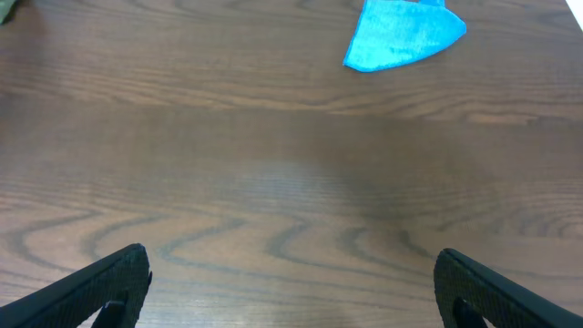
pixel (x=153, y=120) depth: 17.9 in
proximity winner pixel (x=244, y=235) vs pixel (x=535, y=76): pixel (x=244, y=235)
closest between pixel (x=554, y=116) and pixel (x=532, y=267): pixel (x=532, y=267)
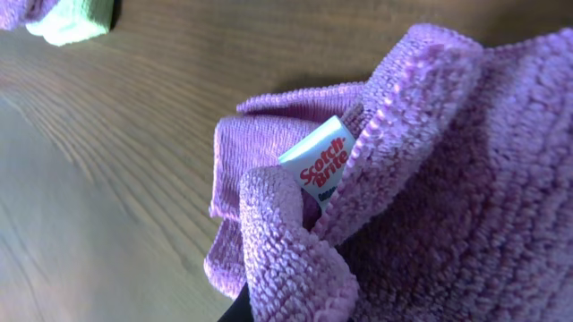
pixel (x=84, y=236) depth: 12.5 in
proximity winner pixel (x=27, y=103) vs pixel (x=443, y=108): pixel (x=443, y=108)
closest between pixel (x=106, y=243) and pixel (x=52, y=241): pixel (x=106, y=243)
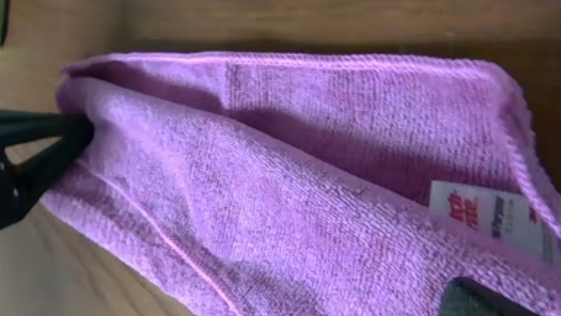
pixel (x=286, y=208) depth: 7.2 in
proximity winner pixel (x=115, y=40) vs pixel (x=225, y=302): pixel (x=225, y=302)
closest between pixel (x=318, y=144) and pixel (x=394, y=315): pixel (x=394, y=315)
